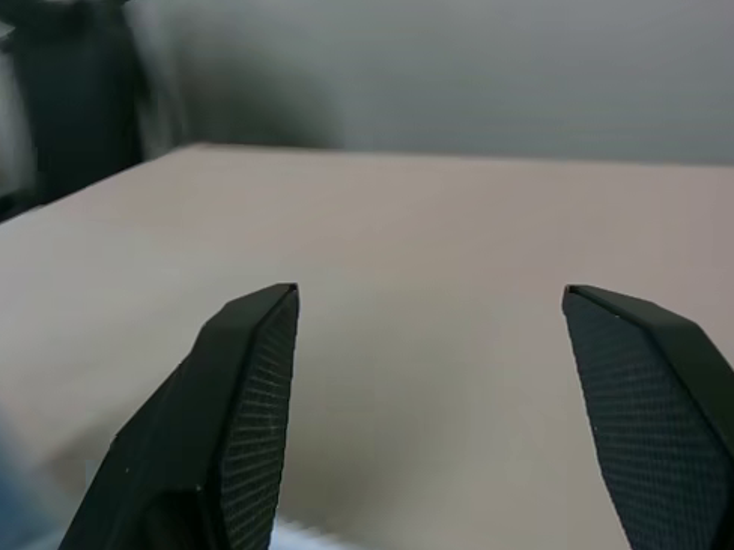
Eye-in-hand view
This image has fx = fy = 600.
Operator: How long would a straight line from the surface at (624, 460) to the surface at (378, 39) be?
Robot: roughly 79.2 cm
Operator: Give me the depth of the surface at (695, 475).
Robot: roughly 6.5 cm
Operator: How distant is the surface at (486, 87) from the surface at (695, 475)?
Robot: roughly 75.2 cm
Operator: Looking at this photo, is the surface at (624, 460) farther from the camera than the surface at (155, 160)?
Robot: no
